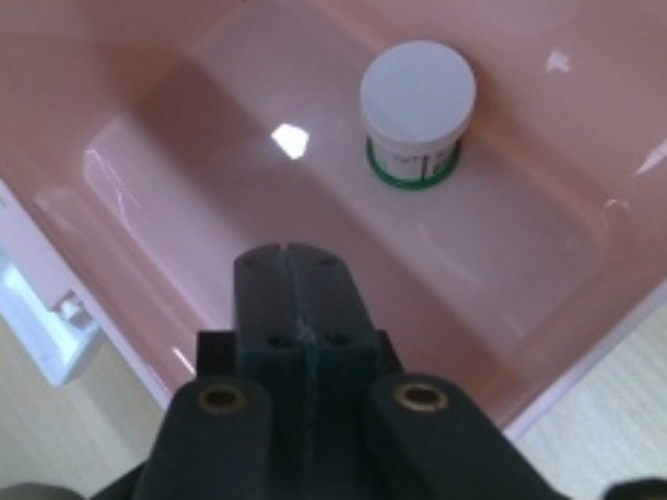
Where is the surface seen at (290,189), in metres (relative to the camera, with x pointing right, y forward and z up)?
(-0.020, 0.285, 0.027)

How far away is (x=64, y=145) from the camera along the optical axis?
28.3cm

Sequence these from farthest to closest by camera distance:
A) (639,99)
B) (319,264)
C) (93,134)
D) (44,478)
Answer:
1. (93,134)
2. (44,478)
3. (639,99)
4. (319,264)

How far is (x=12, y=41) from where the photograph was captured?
0.768 ft

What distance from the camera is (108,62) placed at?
0.903 ft

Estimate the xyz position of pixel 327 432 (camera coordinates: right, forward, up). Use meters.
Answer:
(-0.001, 0.083, -0.024)

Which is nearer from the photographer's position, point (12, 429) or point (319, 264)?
point (319, 264)

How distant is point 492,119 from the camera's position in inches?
10.92

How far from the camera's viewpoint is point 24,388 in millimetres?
273

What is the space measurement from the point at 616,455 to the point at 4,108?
0.906 feet

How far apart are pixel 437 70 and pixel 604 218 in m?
0.090

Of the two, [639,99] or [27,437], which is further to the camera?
[27,437]

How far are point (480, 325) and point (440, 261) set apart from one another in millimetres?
30

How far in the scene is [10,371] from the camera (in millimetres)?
275

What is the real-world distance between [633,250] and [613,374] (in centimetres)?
4.8

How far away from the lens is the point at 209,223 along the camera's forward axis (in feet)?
0.929

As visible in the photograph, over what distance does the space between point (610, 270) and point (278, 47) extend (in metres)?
0.174

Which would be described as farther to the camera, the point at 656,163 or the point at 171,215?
the point at 171,215

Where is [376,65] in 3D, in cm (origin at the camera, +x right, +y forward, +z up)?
(1.5, 24.0, 6.9)

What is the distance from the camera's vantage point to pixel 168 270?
278 millimetres

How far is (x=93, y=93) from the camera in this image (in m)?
0.280

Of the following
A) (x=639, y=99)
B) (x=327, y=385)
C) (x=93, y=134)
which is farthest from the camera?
(x=93, y=134)
